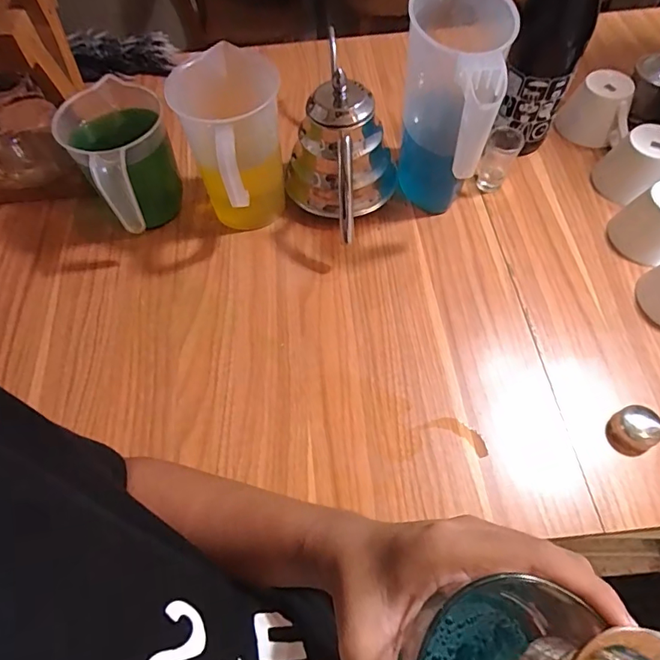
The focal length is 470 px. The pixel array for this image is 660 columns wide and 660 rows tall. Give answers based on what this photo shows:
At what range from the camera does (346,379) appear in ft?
1.628

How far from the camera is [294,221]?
2.001 feet

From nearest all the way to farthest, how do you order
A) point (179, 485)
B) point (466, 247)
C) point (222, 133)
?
point (179, 485) → point (222, 133) → point (466, 247)

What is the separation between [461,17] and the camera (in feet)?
1.756

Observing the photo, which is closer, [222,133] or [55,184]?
[222,133]

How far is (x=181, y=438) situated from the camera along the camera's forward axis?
47.1 centimetres

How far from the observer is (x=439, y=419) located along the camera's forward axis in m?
0.475

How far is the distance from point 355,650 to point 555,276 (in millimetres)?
479

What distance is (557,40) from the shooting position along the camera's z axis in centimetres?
54.6

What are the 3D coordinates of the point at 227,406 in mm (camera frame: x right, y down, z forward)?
(-106, 79, 487)

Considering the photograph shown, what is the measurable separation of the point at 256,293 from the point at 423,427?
24.8 cm

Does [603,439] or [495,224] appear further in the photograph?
[495,224]

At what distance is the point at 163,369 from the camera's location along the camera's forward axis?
20.27 inches

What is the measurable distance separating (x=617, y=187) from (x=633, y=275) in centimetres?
12.8

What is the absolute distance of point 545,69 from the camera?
0.571m

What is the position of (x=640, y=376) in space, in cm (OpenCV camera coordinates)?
(31.9, 4.8, 49.4)

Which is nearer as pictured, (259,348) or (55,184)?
(259,348)

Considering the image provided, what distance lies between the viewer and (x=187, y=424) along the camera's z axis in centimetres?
47.8

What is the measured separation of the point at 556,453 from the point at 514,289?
190 mm

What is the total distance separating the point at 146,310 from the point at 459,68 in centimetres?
41.4

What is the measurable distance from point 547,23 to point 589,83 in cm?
15.3

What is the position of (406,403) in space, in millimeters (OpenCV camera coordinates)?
(77, 75, 485)

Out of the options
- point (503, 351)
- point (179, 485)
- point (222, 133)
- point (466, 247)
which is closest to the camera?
point (179, 485)
